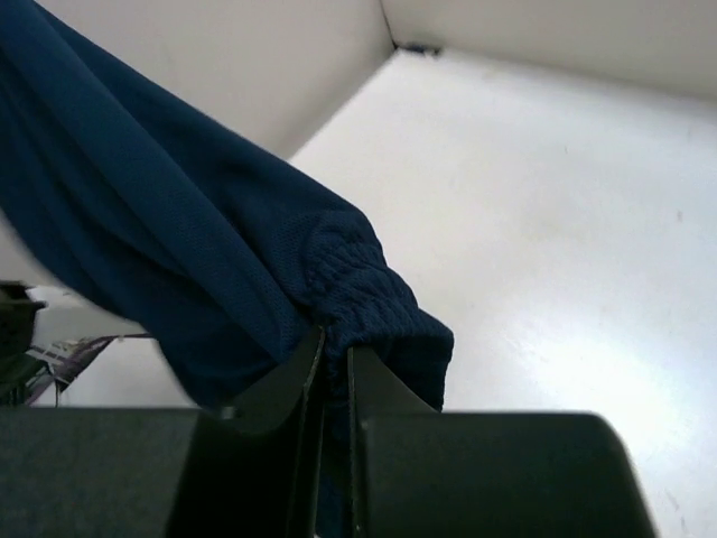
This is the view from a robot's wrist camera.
The depth of point (x=243, y=160) is 18.5 cm.
Looking through the camera, point (x=677, y=86) is about 69.3 cm away.
Seen from the camera, point (x=588, y=242) lies at a depth of 62.2 cm.
In the depth comparison of point (x=620, y=426) and point (x=570, y=116), the closer one is point (x=620, y=426).
The depth of point (x=19, y=518) is 2.9 cm.
The z-distance from the camera to point (x=262, y=289) is 15.6 cm.
